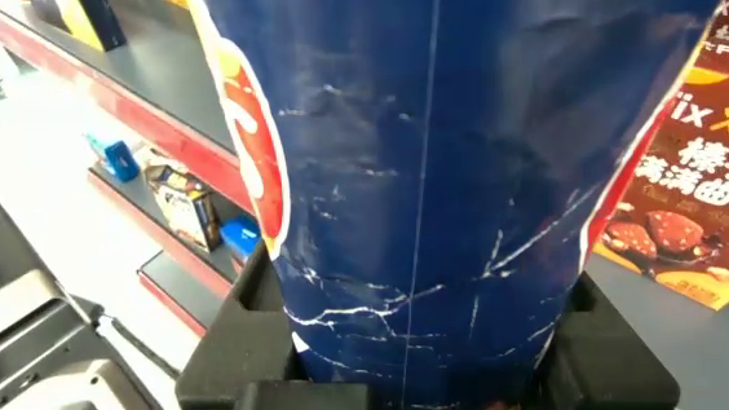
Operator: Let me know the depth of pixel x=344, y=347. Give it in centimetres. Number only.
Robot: 7.0
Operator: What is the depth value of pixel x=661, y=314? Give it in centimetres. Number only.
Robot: 30.3
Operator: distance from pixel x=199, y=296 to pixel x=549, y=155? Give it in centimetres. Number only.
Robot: 152.1
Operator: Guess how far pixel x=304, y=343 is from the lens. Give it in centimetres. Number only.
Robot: 7.4
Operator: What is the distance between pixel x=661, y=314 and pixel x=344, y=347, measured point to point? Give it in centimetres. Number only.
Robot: 32.6
